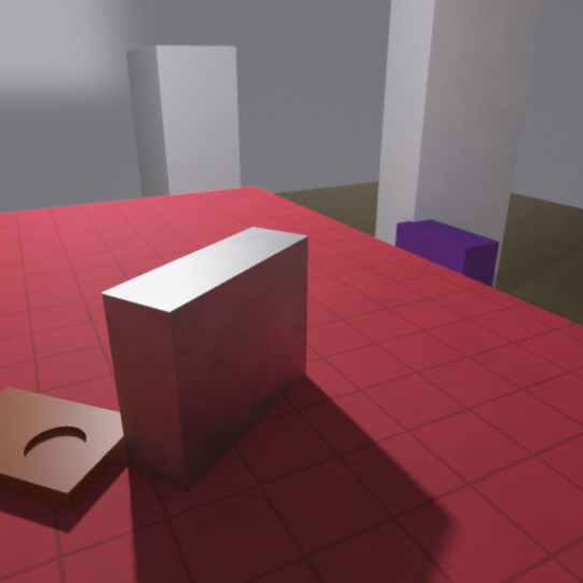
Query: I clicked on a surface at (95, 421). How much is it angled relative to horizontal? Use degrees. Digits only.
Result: 0
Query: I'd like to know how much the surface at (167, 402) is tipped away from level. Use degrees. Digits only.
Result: 90
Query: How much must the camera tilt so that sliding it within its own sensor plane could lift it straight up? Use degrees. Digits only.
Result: 23
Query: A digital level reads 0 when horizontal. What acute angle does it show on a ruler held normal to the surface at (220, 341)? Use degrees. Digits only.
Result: 0
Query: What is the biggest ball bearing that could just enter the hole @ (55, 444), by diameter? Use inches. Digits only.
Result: 1.3
